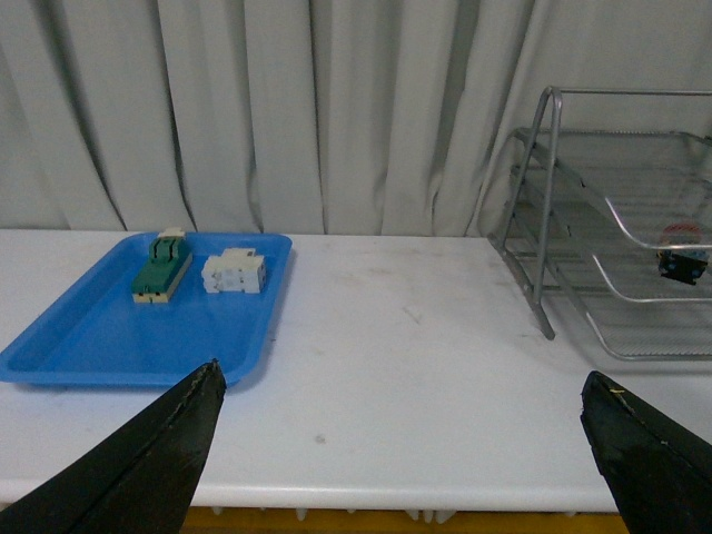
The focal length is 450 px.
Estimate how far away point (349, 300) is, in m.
0.588
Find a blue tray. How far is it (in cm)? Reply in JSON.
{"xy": [101, 339], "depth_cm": 50.8}
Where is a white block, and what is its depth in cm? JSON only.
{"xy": [235, 270], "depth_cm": 57.6}
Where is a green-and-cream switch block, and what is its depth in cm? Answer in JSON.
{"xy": [159, 273], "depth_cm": 57.9}
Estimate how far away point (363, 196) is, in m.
0.706
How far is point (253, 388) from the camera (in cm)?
44.5
